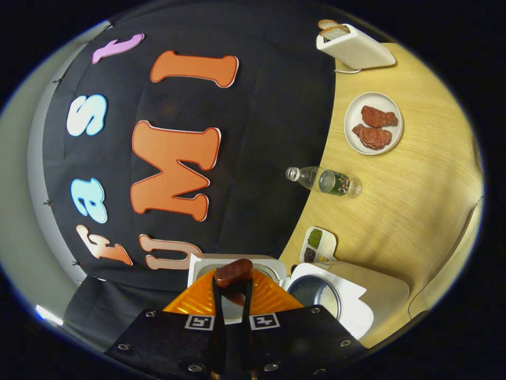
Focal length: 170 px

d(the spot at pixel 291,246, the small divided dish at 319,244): 0.198 meters
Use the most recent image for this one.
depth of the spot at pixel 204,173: 0.553 meters
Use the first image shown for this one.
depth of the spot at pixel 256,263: 0.326 meters
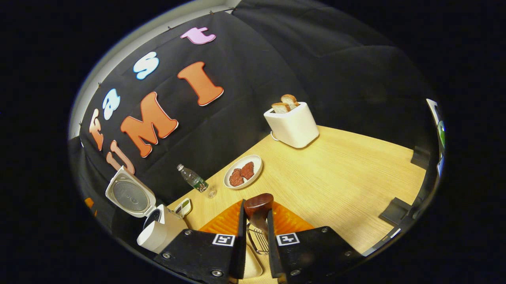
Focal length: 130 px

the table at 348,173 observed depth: 0.248 meters
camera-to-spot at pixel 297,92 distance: 0.720 meters
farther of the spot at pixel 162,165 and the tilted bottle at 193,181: the spot at pixel 162,165
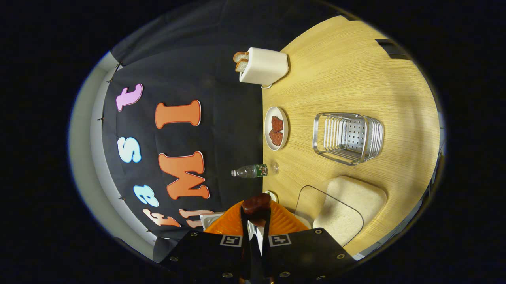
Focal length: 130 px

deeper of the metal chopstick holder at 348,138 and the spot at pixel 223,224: the metal chopstick holder at 348,138
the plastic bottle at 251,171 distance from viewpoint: 0.534 meters
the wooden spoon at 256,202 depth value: 0.113 meters
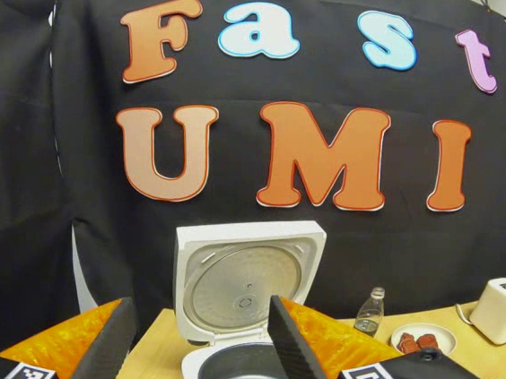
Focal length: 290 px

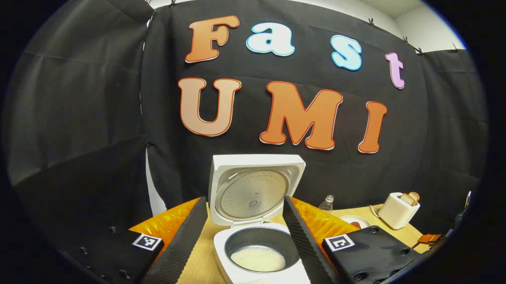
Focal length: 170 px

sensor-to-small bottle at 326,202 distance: 0.550 meters
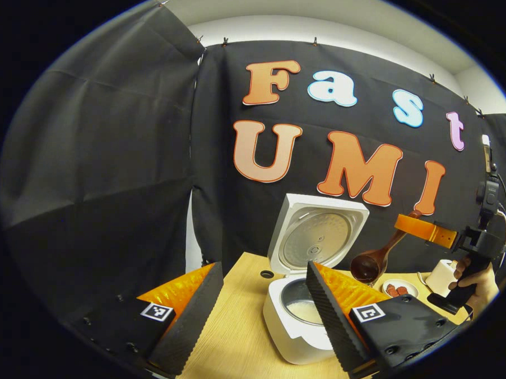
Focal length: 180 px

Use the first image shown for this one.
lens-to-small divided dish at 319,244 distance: 0.520 meters
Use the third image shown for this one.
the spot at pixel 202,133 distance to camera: 0.670 meters
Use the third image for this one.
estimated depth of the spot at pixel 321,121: 0.305 meters
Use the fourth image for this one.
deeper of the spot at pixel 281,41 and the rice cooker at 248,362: the spot at pixel 281,41
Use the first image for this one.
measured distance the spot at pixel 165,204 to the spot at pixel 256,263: 0.428 meters
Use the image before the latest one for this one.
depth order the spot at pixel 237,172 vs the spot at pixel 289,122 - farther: the spot at pixel 289,122
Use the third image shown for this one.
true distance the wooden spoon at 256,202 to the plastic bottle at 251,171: 0.426 meters
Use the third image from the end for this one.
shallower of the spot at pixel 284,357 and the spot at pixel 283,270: the spot at pixel 284,357
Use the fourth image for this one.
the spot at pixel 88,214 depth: 0.875 meters
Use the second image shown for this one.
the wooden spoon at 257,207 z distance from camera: 0.103 meters
